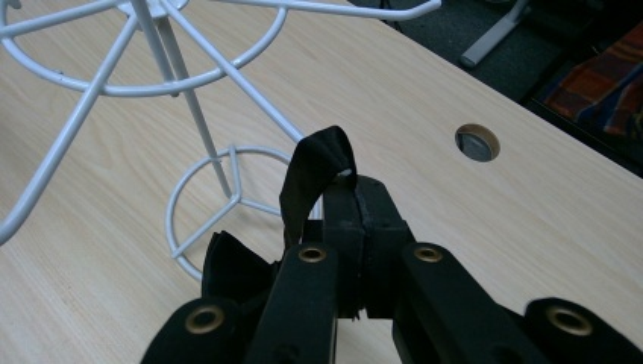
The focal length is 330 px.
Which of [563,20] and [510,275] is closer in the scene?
[510,275]

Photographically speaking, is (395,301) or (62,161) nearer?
(395,301)

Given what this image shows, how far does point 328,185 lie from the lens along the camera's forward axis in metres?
0.107

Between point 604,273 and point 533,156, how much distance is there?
0.416 feet

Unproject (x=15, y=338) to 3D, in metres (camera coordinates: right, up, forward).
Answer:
(-0.227, -0.117, 0.245)

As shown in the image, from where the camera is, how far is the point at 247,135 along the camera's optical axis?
340mm

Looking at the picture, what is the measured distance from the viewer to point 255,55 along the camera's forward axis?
118mm

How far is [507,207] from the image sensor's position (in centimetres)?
32.3

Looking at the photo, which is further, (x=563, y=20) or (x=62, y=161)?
(x=563, y=20)

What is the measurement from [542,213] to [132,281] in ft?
1.244

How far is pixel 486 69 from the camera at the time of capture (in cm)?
129.9

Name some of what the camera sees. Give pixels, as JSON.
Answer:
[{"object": "black strap", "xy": [314, 178]}]

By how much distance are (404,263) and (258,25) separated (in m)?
0.419

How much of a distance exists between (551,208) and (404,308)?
330 millimetres

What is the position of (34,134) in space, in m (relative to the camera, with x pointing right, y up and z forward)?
(-0.284, 0.047, 0.324)

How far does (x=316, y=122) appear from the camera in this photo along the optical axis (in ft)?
1.160

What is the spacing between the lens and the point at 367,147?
34.3 cm

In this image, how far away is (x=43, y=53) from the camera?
1.220 ft
